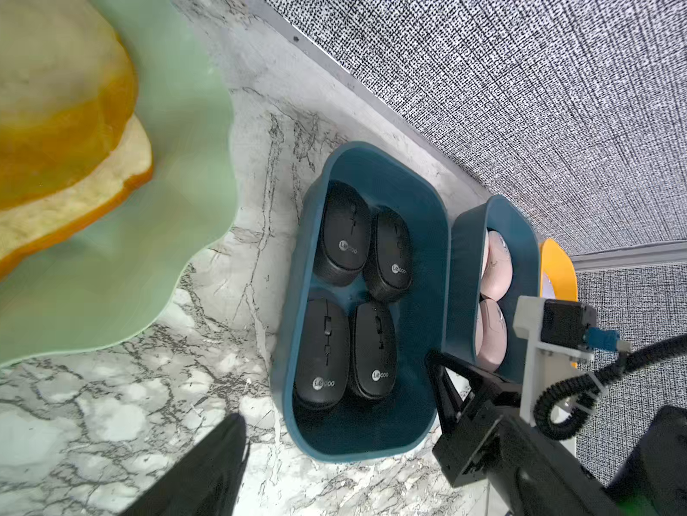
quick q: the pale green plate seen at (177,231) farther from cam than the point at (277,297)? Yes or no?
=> No.
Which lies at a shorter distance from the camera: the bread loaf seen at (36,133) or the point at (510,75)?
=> The bread loaf seen at (36,133).
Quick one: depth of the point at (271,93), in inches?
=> 11 inches.
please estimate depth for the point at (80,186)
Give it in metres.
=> 0.17 metres.
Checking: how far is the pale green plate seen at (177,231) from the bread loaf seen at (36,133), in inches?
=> 3 inches.
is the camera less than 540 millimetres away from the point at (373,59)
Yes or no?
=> Yes.
